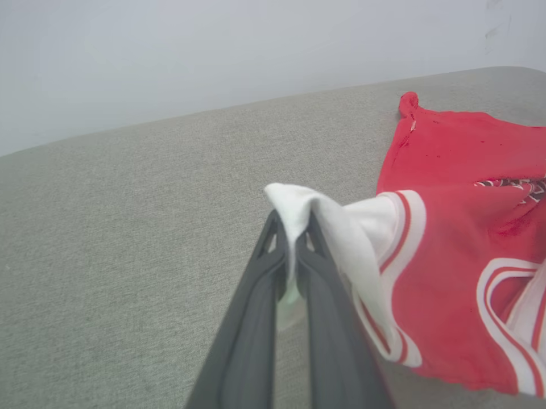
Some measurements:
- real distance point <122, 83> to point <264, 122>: 0.37 m
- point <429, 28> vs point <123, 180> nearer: Point <123, 180>
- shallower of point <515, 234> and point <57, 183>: Point <515, 234>
